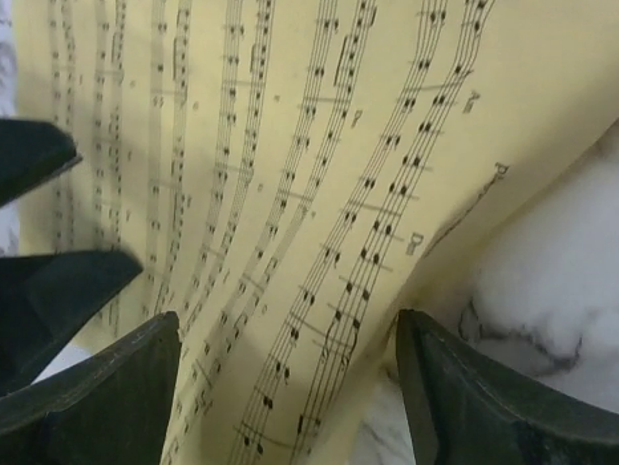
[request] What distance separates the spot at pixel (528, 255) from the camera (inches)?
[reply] Roughly 5.1 in.
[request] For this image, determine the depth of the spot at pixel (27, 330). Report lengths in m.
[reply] 0.215 m or so.
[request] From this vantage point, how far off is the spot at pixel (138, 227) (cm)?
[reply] I'd estimate 23.2 cm.
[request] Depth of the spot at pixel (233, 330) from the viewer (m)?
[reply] I'd say 0.178 m.
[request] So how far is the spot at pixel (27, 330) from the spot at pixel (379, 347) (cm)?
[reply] Roughly 15.3 cm in a straight line.
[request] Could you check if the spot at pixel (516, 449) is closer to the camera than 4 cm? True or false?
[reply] false
